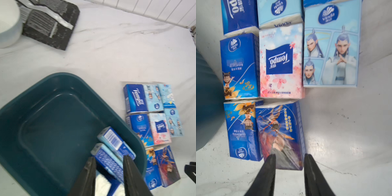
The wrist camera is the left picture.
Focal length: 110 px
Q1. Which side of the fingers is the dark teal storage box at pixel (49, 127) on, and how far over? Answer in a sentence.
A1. With respect to the gripper tips, the lateral displacement of the dark teal storage box at pixel (49, 127) is 117 millimeters to the left.

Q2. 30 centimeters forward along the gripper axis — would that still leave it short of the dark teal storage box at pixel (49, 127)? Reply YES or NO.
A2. NO

